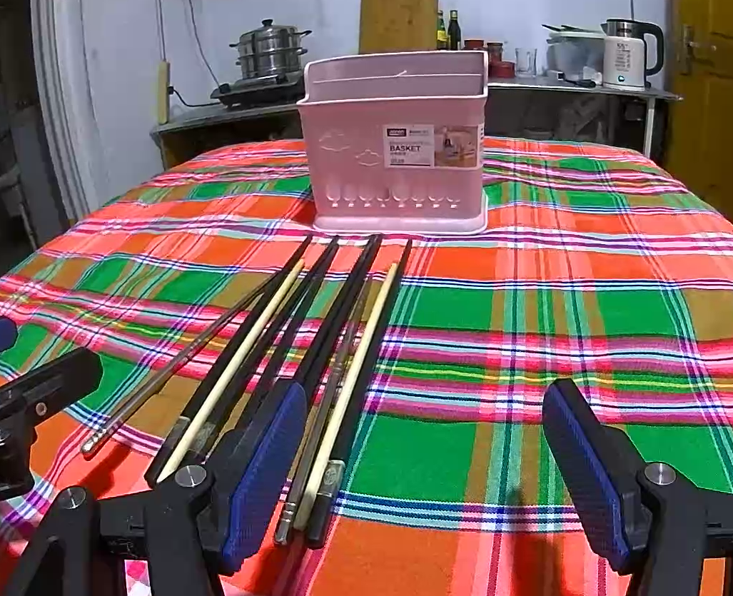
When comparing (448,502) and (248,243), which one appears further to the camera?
(248,243)

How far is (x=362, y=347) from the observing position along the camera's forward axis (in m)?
0.23

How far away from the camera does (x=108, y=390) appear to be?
0.731 ft

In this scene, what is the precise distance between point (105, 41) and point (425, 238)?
1439mm

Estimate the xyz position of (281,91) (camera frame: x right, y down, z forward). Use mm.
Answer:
(-296, -672, 1316)

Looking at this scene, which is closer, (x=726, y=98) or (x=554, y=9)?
(x=726, y=98)

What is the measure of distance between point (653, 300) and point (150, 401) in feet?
0.96

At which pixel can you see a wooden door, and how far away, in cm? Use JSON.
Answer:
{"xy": [731, 33], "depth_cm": 91.8}

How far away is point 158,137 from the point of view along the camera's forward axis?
4.700 ft

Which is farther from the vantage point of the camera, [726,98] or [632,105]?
[632,105]

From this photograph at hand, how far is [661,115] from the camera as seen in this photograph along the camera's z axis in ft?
3.90

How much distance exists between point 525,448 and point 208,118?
60.10 inches

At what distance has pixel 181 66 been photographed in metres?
1.47

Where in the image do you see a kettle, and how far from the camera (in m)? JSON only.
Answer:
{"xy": [628, 54], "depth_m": 1.020}

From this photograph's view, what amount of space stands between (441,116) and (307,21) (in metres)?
1.66

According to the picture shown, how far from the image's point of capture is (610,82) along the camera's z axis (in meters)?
1.11

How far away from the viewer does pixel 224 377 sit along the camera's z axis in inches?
8.64

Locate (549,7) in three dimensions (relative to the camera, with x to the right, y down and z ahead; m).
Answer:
(0.690, -1.145, 1.338)

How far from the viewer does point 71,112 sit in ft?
3.56
